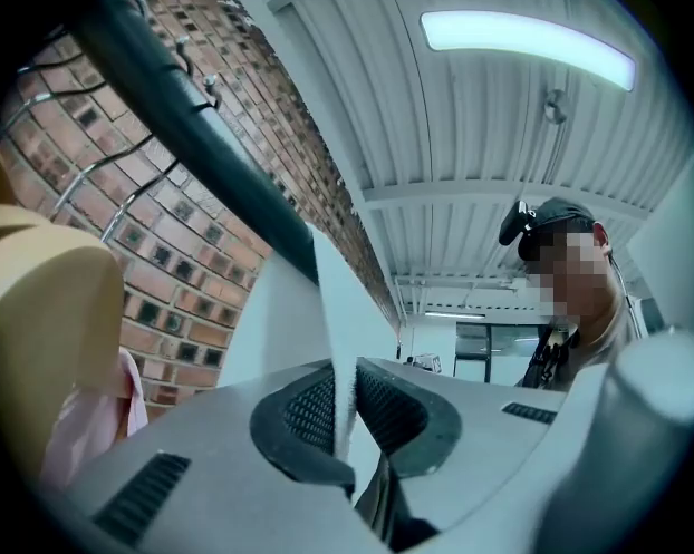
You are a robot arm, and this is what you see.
<question>What is the true 3D distance from the spot at pixel x=404, y=337 to the spot at pixel x=444, y=240 (meters)?</question>
<answer>2.9m.</answer>
<question>What distance separates the spot at pixel x=437, y=259 from the camera (meters)?</question>
<answer>2.4m.</answer>
<question>Work out which of the spot at pixel x=321, y=148 and the spot at pixel x=404, y=337 is closer to the camera.</question>
<answer>The spot at pixel x=321, y=148.</answer>
